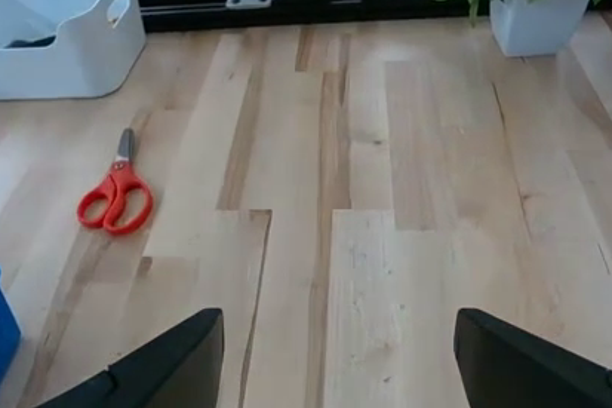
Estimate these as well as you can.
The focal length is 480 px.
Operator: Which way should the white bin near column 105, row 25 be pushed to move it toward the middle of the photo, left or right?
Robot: Right.
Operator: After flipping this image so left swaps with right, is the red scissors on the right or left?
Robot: Right.
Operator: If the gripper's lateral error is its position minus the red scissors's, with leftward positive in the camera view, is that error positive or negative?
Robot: Negative.
